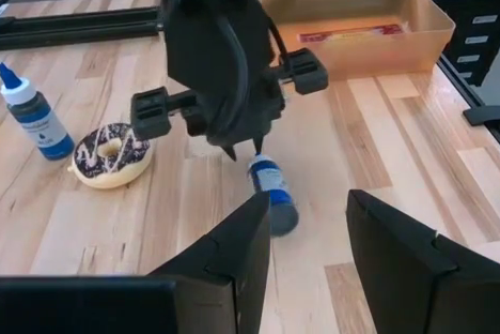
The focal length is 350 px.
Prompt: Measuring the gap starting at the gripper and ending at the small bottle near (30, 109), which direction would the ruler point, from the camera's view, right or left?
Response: left

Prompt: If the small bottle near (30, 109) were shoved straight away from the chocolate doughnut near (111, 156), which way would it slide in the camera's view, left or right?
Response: left

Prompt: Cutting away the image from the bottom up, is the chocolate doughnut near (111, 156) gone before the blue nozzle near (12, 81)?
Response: yes

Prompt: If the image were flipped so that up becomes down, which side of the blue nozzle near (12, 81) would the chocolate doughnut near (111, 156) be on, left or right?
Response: right

